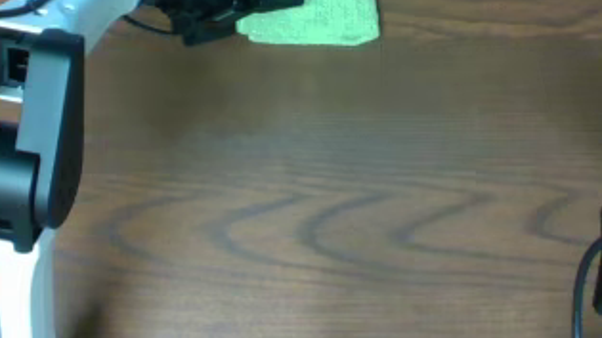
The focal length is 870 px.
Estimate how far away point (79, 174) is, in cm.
58.5
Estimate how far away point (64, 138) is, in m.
0.536
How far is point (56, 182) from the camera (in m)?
0.537
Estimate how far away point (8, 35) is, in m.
0.547
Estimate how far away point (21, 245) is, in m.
0.551
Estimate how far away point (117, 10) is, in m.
0.678
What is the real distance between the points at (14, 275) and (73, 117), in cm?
11.8
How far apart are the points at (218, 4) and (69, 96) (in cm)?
33.7
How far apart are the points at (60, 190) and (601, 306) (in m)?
0.347
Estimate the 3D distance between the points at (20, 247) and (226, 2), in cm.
36.1
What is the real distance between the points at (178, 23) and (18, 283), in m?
0.376
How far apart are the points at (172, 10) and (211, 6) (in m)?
0.038
